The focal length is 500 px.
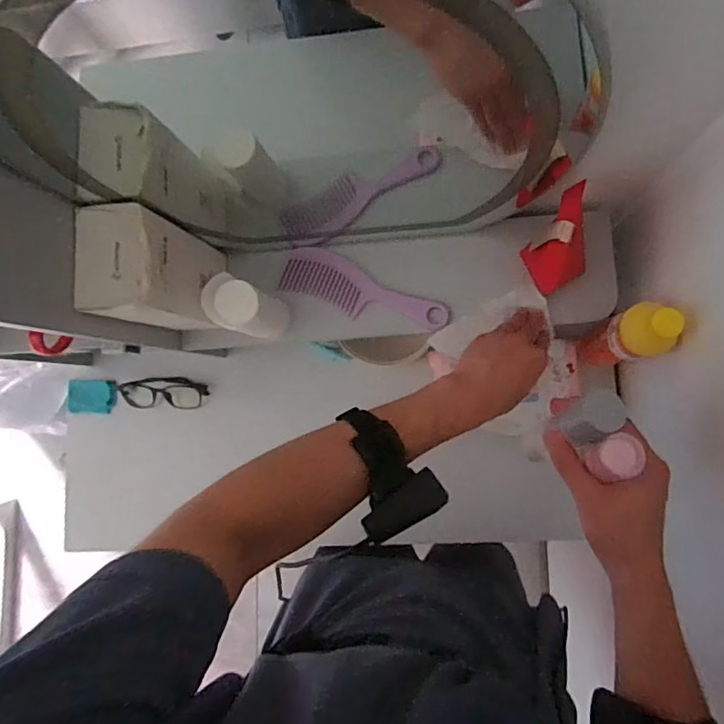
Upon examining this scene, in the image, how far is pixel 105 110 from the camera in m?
0.473

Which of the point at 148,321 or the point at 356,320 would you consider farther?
the point at 356,320

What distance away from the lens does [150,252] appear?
471 mm

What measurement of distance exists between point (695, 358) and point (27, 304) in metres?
0.589

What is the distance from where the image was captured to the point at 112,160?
0.475 metres

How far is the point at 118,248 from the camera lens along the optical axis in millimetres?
474

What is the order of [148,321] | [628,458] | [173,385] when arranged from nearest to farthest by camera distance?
[628,458] < [148,321] < [173,385]

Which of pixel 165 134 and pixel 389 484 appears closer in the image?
pixel 389 484

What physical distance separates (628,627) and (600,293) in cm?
33.8

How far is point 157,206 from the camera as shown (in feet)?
1.604

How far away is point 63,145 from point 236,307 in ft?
0.667

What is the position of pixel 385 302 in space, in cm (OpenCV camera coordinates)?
(3.0, -7.2, 60.0)

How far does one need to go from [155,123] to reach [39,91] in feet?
0.292

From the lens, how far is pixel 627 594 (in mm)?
365

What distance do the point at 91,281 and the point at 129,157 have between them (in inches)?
4.76

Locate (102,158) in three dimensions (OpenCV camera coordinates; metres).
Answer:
(-0.236, -0.187, 0.472)

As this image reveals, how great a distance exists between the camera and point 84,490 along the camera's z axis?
30.57 inches

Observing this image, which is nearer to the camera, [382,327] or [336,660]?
[336,660]

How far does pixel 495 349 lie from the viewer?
1.521 ft

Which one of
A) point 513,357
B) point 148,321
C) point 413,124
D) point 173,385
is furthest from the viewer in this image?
point 173,385

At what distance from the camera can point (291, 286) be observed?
606mm

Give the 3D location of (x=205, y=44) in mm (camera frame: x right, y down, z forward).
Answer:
(-543, -1118, 1757)

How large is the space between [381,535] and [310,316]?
0.292 meters
